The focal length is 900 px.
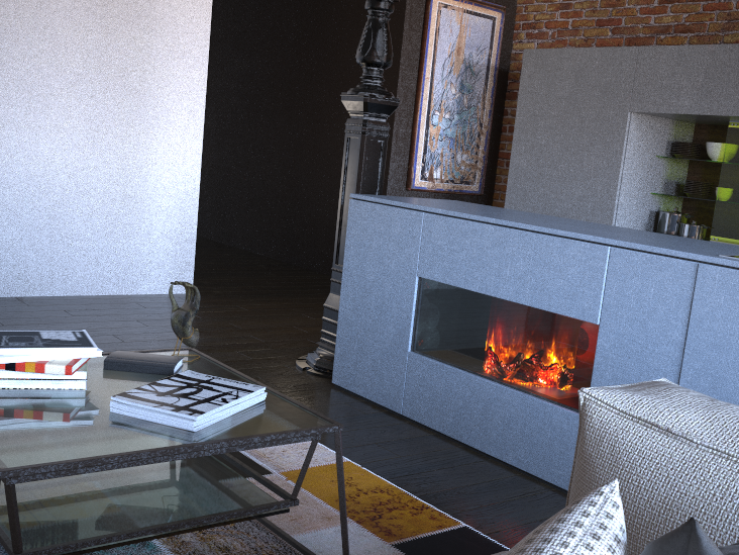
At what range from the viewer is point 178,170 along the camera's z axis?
560 centimetres

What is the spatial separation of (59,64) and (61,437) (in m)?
3.77

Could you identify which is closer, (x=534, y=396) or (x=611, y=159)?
(x=534, y=396)

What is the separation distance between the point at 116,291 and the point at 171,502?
144 inches

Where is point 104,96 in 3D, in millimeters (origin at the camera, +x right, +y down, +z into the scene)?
(-1525, -1039, 5247)

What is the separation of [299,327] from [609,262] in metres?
2.64

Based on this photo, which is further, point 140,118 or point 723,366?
point 140,118

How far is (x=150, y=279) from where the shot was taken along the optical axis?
18.4 ft

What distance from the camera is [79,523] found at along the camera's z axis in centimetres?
189

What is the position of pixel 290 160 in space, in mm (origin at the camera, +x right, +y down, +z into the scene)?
(-670, -991, 7653)

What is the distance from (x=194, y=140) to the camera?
563cm

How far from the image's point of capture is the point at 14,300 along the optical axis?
5026 mm

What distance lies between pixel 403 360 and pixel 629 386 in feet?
6.18

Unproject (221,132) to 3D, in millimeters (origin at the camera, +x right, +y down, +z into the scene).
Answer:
(-1400, -1367, 8592)

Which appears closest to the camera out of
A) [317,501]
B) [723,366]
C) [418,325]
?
[723,366]

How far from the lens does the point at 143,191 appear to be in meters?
5.49

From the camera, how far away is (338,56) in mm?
7085

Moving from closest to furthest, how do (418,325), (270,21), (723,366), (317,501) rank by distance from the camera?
1. (723,366)
2. (317,501)
3. (418,325)
4. (270,21)

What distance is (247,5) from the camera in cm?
818

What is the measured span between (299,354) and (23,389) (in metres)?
2.40

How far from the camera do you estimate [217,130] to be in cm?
866

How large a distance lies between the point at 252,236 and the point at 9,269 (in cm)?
323
